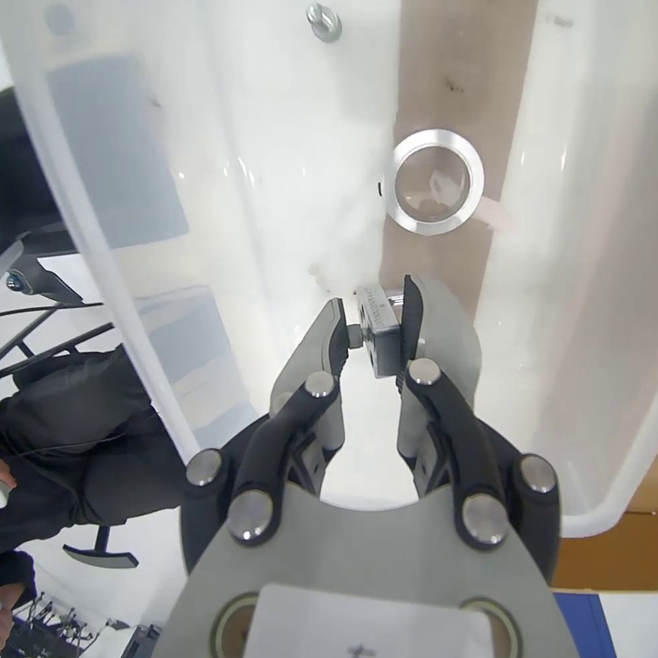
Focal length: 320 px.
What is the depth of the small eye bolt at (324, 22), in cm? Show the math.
Real size ≈ 1.8 cm
Edge pixels: (316, 3), (333, 42)
Size in the image = sqrt((333 - 316)^2 + (42 - 3)^2) = 43 px
Distance = focal length * real size / size in the image = 320 * 1.8 / 43 = 13.4 cm
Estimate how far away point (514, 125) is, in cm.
14.8
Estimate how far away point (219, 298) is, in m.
0.21
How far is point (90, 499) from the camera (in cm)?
71.0
